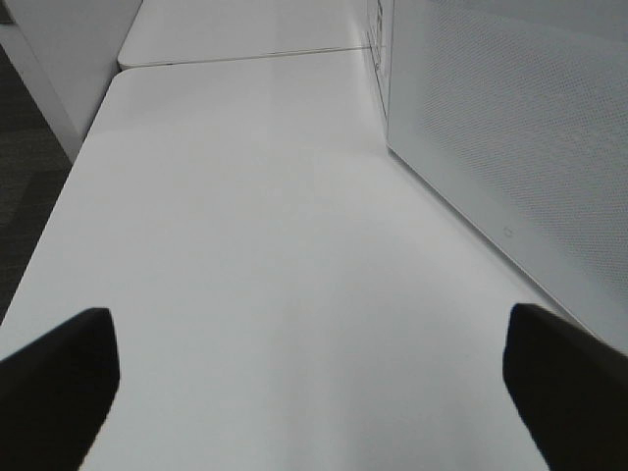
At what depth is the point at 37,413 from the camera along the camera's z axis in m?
0.088

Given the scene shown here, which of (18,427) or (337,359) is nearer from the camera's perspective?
(18,427)

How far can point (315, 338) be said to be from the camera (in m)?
0.393

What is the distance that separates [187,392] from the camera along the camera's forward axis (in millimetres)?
372

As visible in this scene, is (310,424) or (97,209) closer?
(310,424)

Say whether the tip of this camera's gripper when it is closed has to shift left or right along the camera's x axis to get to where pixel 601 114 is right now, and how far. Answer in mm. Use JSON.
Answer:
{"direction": "right", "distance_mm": 166}

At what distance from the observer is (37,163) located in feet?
5.378

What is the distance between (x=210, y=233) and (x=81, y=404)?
381 millimetres

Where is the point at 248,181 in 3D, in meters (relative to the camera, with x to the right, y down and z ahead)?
(-0.069, -0.036, 0.525)

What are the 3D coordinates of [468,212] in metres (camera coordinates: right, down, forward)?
(0.144, -0.002, 0.446)

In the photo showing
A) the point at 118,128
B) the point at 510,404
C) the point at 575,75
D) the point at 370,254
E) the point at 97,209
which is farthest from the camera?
the point at 118,128

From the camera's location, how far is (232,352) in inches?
15.38

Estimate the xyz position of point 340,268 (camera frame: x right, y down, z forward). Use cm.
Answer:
(2.5, 4.9, 43.8)

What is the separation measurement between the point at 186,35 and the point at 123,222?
38.1cm

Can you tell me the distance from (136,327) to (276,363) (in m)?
0.127

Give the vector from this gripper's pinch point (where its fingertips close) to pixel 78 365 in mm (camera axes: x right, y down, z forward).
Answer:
(-48, 0, -19)

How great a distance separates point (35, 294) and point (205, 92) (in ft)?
1.075

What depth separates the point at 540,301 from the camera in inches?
15.71

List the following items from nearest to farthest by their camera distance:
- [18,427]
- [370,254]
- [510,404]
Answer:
1. [18,427]
2. [510,404]
3. [370,254]

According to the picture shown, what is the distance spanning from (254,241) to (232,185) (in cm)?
8.5

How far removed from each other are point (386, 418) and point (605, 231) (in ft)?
0.635

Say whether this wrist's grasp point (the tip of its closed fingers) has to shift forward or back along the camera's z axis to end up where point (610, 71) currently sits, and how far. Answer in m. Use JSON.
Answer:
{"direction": "forward", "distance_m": 0.144}

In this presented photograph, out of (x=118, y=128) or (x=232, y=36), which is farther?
(x=232, y=36)

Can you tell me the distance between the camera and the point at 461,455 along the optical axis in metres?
0.327

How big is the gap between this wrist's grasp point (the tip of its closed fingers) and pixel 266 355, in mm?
280

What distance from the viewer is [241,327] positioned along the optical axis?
0.406 metres

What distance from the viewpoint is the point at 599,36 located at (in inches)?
10.36
